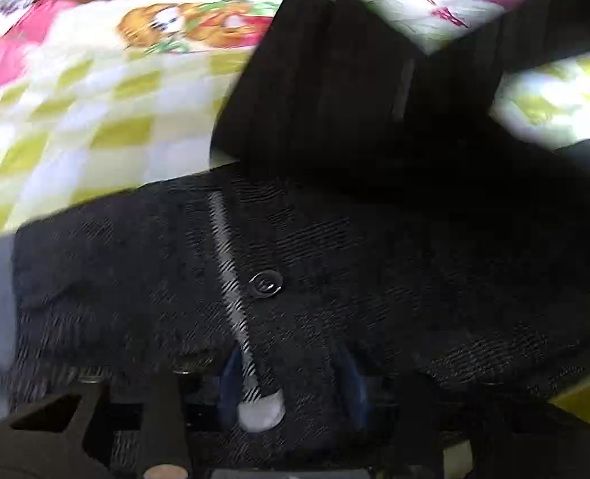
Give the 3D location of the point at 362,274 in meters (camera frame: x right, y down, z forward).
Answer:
(0.026, 0.014, 0.162)

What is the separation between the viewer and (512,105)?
1.341 ft

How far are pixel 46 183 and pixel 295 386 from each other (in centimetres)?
27.2

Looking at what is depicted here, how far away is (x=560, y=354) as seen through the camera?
0.413 feet

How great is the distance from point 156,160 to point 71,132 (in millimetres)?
125

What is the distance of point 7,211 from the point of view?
269 mm

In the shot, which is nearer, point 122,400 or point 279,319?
point 122,400

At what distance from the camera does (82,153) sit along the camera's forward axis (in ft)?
1.074

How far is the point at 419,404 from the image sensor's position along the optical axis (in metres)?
0.082

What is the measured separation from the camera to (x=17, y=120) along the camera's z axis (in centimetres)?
40.5

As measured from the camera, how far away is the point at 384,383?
98 mm

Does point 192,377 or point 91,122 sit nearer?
point 192,377

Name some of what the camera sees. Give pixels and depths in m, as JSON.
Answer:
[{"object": "button", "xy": [266, 283], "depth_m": 0.164}, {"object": "checked quilt", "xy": [99, 109], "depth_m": 0.394}]

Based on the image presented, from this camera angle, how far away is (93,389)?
84mm

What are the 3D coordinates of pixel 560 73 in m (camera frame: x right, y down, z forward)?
(0.391, -0.246, 0.496)

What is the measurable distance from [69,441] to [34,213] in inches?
10.17

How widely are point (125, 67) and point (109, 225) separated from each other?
1.261ft

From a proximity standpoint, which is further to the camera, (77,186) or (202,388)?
(77,186)
